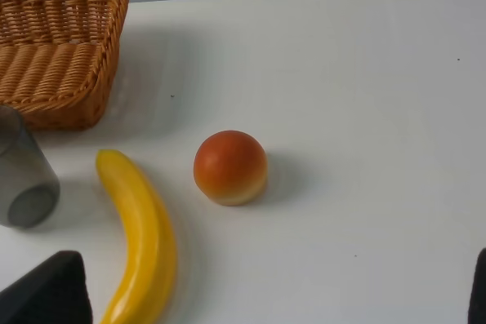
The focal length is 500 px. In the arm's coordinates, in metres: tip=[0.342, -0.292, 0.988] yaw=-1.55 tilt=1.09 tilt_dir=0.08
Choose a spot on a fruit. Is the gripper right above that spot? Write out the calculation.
Fruit: at (230, 166)
Spot straight below the gripper: below the picture
Gap right in the picture ~ -0.044 m
Gap up in the picture ~ 0.192 m
Picture right, in the arm's axes = (cos(yaw), sin(yaw)) = (cos(-1.55), sin(-1.55)) = (0.021, -1.000)
Picture up, in the arm's axes = (-sin(yaw), cos(yaw)) = (1.000, 0.021)
Move = gap right * picture right + gap up * picture up = -0.044 * (0.021, -1.000) + 0.192 * (1.000, 0.021) = (0.191, 0.048) m
New position = tip + move = (0.342, -0.292) + (0.191, 0.048) = (0.533, -0.244) m
Distance to move = sqrt(0.191**2 + 0.048**2) = 0.197 m
Lined up (within 0.02 m)? 0.197 >= 0.02, so no
